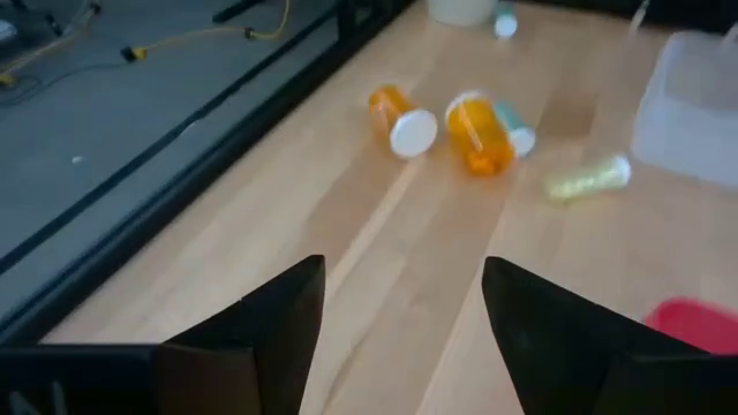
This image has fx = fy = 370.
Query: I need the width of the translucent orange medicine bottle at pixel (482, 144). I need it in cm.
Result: 4 centimetres
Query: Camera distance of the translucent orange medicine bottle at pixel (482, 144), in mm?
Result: 321 millimetres
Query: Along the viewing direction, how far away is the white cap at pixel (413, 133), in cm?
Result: 34 centimetres
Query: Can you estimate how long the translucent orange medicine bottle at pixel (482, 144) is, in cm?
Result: 8 centimetres
